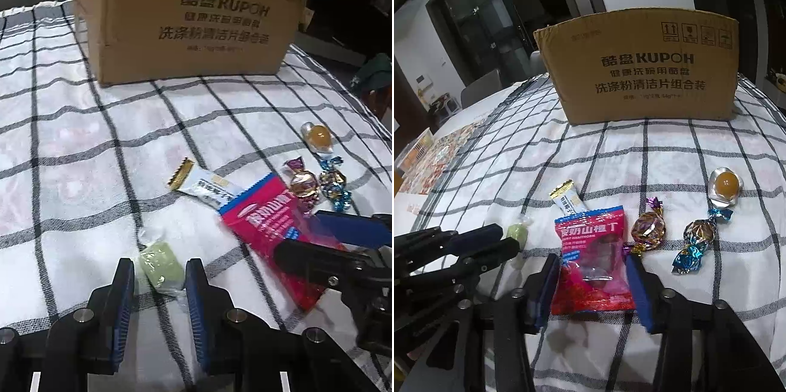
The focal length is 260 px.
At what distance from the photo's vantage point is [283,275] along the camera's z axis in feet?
0.473

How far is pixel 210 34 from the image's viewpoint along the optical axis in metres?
0.222

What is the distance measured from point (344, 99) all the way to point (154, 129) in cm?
31.8

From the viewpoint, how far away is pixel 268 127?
0.238m

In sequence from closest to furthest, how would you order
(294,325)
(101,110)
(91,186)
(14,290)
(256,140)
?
1. (14,290)
2. (294,325)
3. (91,186)
4. (101,110)
5. (256,140)

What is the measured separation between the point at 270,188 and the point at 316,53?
9.800 feet

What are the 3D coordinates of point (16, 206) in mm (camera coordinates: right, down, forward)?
(-109, 6, 134)

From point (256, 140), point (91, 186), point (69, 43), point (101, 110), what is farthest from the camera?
point (69, 43)

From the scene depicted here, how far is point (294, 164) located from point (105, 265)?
6.14 inches

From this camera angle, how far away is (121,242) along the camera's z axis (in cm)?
13.9

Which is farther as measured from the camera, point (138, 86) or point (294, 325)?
point (138, 86)

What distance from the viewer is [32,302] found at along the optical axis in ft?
0.349

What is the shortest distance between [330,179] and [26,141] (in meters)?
0.241

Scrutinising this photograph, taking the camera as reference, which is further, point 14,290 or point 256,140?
point 256,140

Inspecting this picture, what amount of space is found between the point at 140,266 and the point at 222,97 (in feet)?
0.619

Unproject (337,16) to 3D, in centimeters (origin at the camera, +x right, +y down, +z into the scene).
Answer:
(171.1, -201.8, 217.7)

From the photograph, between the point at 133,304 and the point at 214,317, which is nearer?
the point at 214,317

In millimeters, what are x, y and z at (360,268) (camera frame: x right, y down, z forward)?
(69, 29, 91)

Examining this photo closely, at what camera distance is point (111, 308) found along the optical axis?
82mm

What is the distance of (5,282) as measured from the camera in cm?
10.7

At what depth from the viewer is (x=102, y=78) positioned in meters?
0.210

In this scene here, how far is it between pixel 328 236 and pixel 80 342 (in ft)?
0.485

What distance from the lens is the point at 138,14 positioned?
173 mm
